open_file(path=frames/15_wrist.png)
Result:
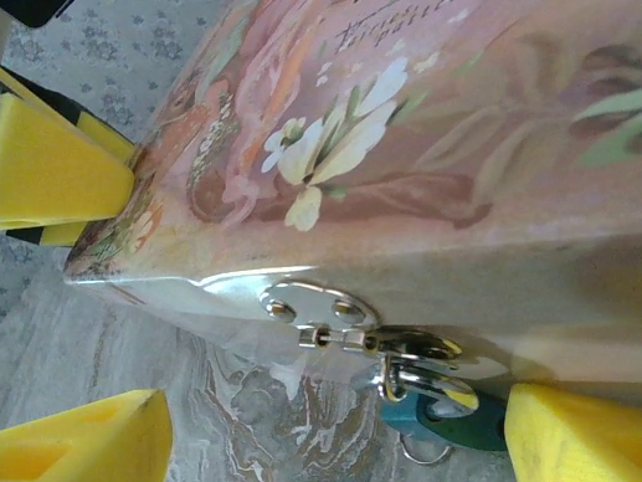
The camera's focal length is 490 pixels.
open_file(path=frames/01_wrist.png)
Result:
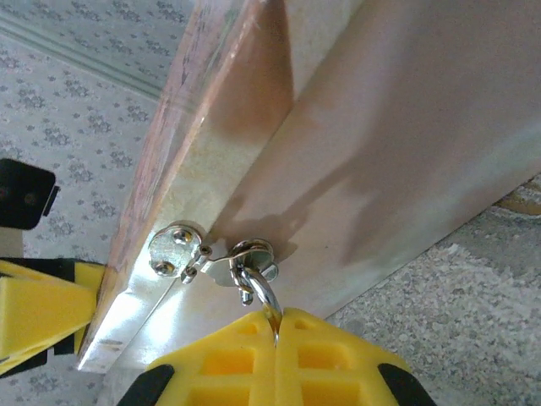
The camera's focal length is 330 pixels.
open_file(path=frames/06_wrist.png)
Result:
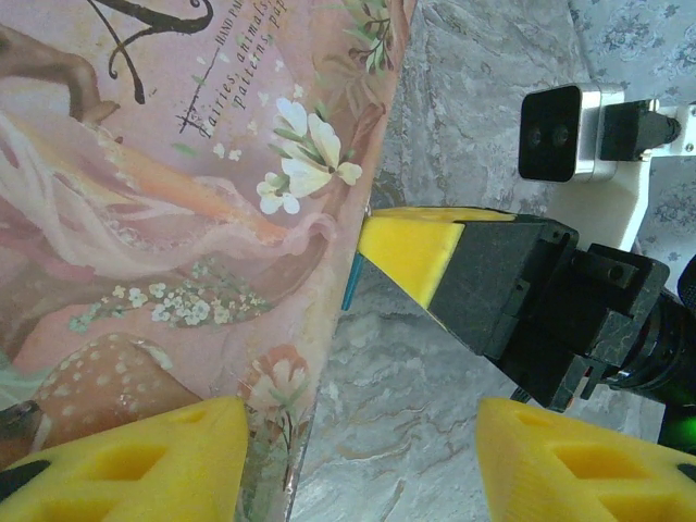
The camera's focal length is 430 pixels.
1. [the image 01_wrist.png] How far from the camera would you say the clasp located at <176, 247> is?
8.3 centimeters
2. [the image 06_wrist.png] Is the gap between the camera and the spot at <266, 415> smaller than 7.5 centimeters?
no
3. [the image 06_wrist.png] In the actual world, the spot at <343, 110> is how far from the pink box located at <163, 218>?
6.3 centimeters
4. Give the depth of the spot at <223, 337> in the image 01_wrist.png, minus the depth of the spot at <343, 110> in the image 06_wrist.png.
-5.2 centimeters
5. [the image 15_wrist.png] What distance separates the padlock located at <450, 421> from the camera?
10.2 centimeters
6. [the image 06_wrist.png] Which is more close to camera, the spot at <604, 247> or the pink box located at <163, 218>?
the pink box located at <163, 218>
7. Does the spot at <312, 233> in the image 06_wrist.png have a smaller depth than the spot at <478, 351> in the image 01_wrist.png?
no
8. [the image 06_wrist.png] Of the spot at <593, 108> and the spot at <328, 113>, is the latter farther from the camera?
no
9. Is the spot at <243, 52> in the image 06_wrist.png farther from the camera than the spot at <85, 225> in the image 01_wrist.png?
no
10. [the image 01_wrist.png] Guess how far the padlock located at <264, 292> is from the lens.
8.5 centimeters
